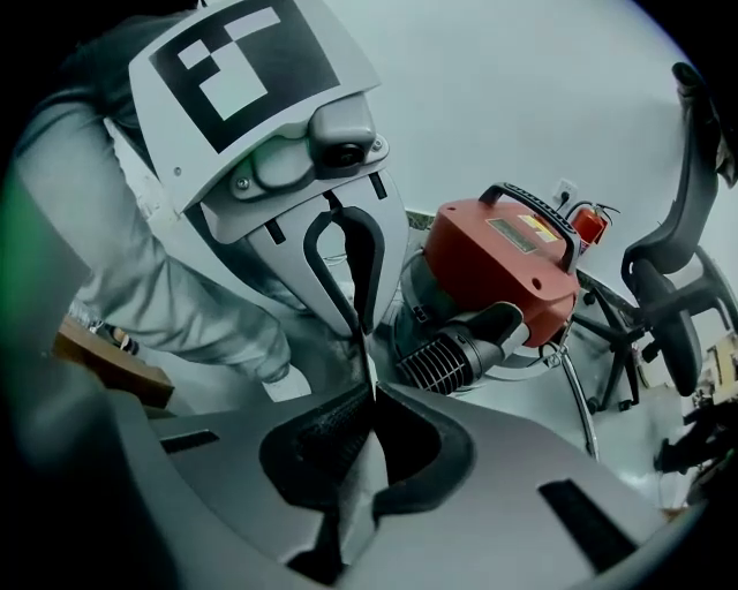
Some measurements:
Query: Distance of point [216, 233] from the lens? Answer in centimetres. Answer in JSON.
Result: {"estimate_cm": 9.4}
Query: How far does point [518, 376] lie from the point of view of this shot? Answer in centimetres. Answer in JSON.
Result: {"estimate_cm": 19.4}
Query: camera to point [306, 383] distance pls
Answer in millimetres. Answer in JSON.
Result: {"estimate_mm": 469}
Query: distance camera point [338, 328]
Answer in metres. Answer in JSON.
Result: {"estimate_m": 0.139}
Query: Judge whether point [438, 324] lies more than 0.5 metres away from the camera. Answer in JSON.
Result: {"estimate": false}
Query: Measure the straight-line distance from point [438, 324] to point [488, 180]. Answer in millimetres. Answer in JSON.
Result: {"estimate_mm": 809}
